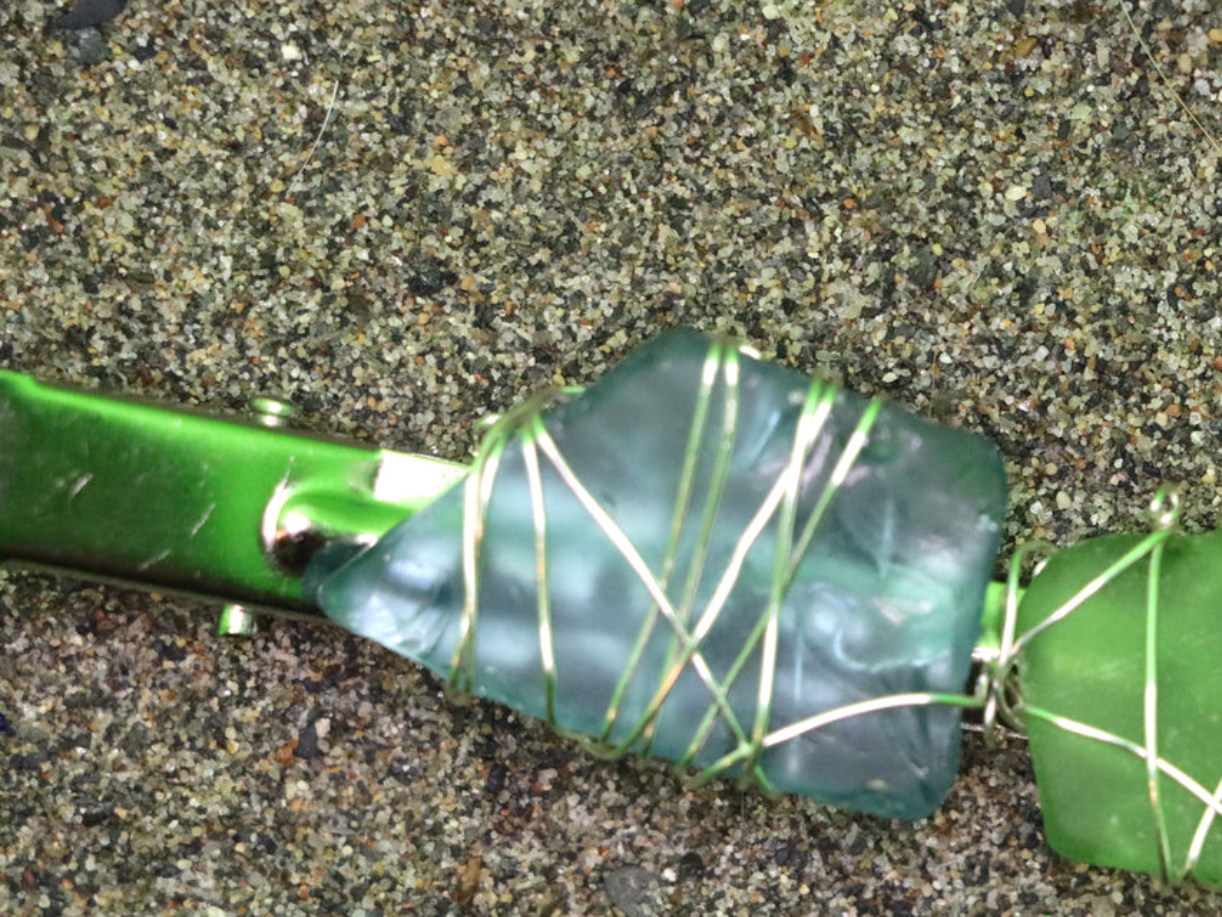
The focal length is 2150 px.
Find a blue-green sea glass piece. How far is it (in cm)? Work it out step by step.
Location: (705, 572)
Opposite edges: (320, 560), (984, 598)
Apparent span = √((984 - 320)² + (598 - 560)²) = 665 px
Physical span ≈ 2.2 cm
Distance = focal length · physical span / apparent span = 2150 · 2.2 / 665 = 7.1 cm
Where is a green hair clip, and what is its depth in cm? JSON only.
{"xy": [848, 616], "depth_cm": 7.0}
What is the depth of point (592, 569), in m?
0.07
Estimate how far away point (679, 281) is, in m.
0.07
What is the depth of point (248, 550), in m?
0.07
